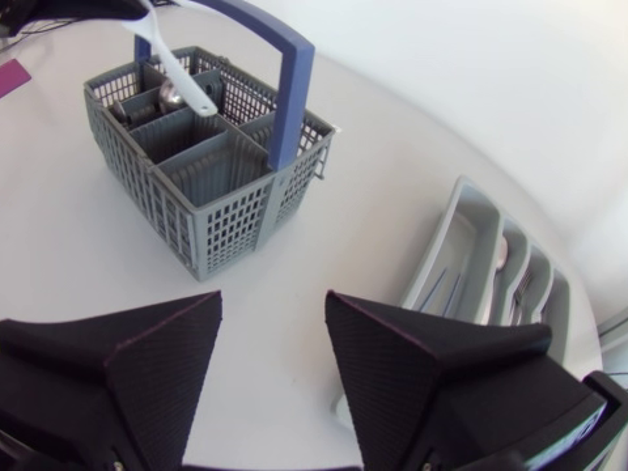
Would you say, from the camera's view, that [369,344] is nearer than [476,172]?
Yes

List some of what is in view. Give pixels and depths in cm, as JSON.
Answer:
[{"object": "organizer", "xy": [479, 267], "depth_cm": 34.0}, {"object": "basket", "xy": [203, 149], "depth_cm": 21.2}]

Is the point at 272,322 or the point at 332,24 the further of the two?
the point at 332,24

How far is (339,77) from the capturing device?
0.58 metres

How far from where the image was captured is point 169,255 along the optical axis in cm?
26.5

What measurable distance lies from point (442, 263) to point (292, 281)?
205 millimetres

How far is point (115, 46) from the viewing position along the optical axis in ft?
1.52

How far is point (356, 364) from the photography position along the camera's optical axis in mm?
91

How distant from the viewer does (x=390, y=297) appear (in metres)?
0.32

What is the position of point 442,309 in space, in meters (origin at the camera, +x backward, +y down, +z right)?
(-0.326, 0.089, 0.156)

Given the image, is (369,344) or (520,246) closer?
(369,344)

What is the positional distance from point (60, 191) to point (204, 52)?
24.2cm

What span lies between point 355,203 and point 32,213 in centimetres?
40.5

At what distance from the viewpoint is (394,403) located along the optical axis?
6.8 centimetres

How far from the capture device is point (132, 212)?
0.904 ft

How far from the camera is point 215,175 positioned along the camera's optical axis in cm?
24.0

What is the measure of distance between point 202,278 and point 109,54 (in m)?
0.58

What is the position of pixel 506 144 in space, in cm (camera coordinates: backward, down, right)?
(-55.7, -19.8, 45.1)
